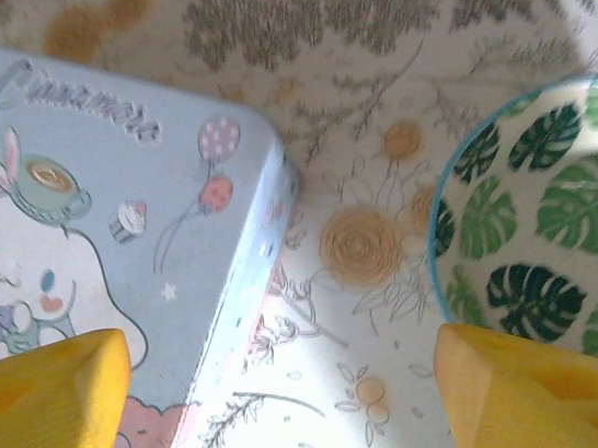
I need to move sideways to line up with the green leaf-patterned round bowl near 537,241, and the move is 11.1 centimeters right.
The forward distance from the fingertips along the gripper's pointing direction to the green leaf-patterned round bowl near 537,241 is 8.4 centimeters.
